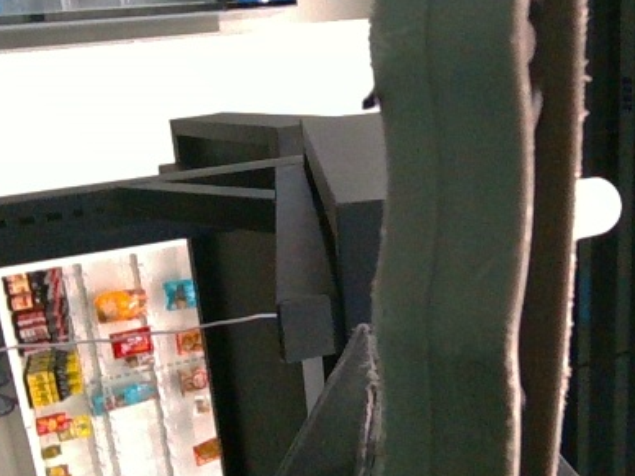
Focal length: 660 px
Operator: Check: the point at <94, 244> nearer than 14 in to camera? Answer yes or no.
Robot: no
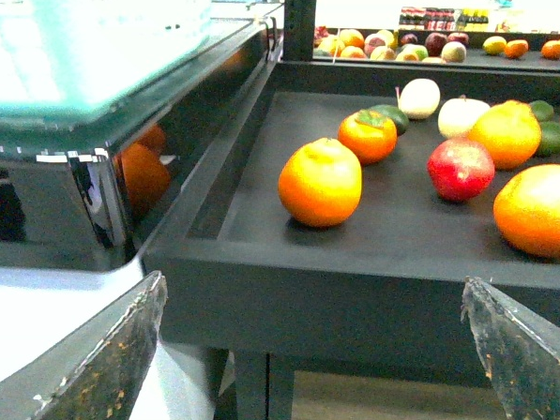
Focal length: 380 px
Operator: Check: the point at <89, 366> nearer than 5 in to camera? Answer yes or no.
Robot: yes
